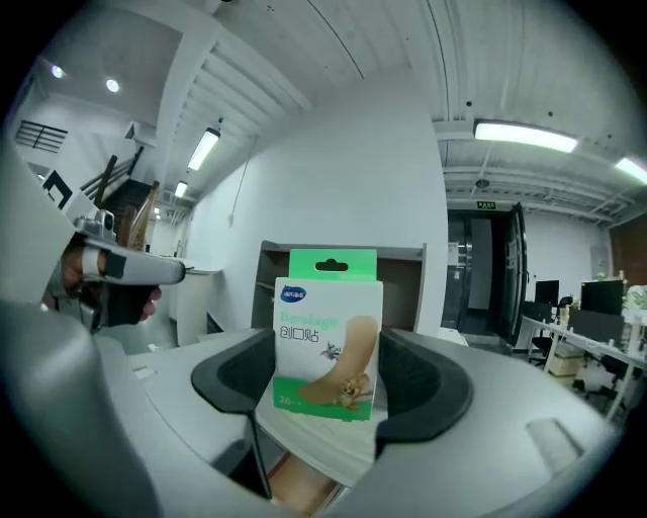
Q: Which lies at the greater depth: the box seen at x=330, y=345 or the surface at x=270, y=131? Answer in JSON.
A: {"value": "surface at x=270, y=131"}
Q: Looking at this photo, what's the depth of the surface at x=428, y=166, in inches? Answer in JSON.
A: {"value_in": 21.9}
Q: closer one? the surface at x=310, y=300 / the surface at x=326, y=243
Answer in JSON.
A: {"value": "surface at x=310, y=300"}
